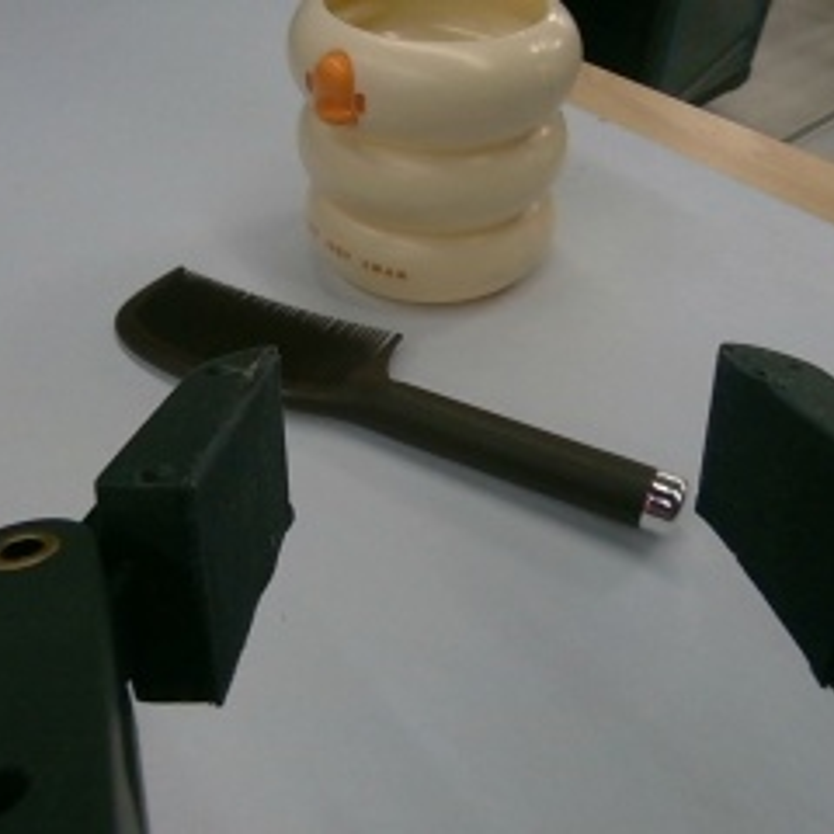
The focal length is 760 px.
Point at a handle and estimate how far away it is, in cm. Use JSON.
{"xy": [533, 460], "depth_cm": 23.1}
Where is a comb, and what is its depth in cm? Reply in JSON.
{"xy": [192, 321], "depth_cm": 28.2}
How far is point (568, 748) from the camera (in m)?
0.186
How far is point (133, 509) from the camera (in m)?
0.072
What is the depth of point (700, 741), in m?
0.188
